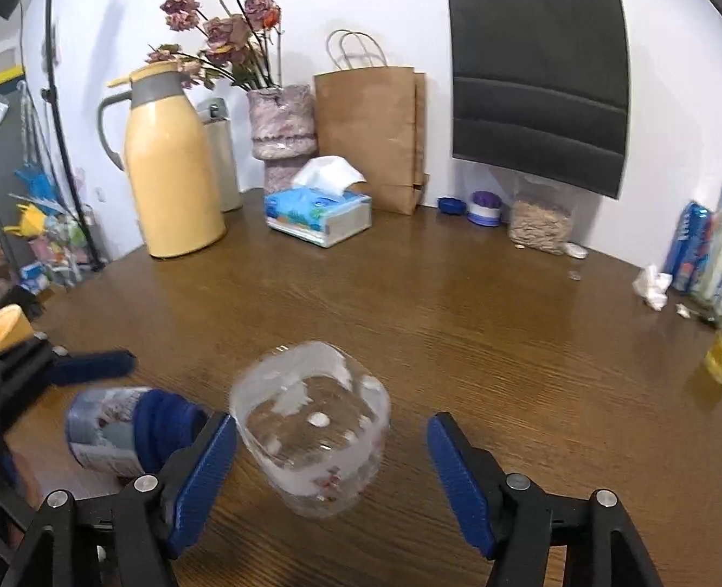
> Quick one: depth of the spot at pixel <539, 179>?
Maybe 39.6 centimetres.
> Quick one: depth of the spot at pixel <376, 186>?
Maybe 55.2 centimetres.
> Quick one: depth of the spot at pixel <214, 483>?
Maybe 7.5 centimetres.
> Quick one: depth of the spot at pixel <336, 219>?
Maybe 43.4 centimetres.
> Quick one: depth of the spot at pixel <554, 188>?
Maybe 39.5 centimetres.
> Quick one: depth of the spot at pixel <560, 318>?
Maybe 31.4 centimetres.
